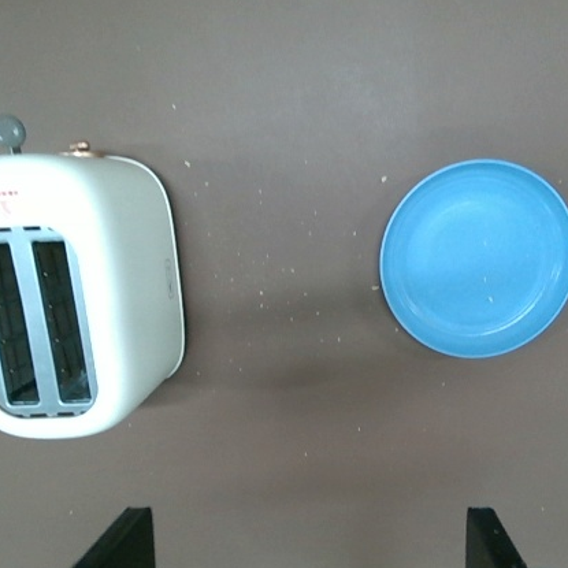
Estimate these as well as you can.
Input: how should u move the fingers to reach the toaster at (56,244) (side, height, depth)
Reply in plain English.
Output: Measured from the fingertips in the gripper frame, the toaster at (56,244) lies 220 mm to the left, 98 mm up and 265 mm forward.
